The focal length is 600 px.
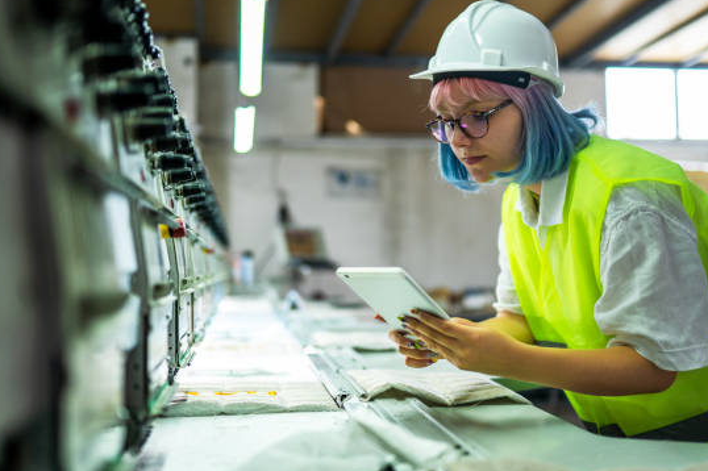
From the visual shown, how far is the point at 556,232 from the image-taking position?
1.38m

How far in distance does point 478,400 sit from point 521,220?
52 centimetres

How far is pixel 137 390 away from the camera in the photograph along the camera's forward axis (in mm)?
996

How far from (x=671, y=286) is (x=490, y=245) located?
724 cm

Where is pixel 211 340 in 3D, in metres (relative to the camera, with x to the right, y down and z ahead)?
(-0.54, 0.40, 2.30)

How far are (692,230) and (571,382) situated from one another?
0.37 m

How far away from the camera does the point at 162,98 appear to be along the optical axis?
1.19 meters

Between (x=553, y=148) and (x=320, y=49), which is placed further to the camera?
(x=320, y=49)

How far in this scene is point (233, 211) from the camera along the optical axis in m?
7.76

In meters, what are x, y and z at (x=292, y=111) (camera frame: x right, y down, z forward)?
(-0.80, -1.63, 7.85)

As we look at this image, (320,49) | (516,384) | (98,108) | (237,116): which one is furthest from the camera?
(320,49)

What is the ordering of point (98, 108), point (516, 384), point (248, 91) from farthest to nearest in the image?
1. point (248, 91)
2. point (516, 384)
3. point (98, 108)

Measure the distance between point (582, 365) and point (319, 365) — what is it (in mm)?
850

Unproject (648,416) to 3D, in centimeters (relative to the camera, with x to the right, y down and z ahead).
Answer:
(66, 41, 133)

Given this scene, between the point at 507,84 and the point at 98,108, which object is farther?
the point at 507,84

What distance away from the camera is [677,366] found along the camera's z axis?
1094 millimetres

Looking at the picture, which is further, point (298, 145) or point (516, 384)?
point (298, 145)

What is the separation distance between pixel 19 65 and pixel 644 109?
349 inches

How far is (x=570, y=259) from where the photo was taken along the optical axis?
51.3 inches

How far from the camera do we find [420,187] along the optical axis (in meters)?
8.12

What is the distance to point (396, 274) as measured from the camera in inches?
42.7

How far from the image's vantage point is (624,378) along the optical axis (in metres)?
1.12

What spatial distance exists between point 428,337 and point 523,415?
27cm
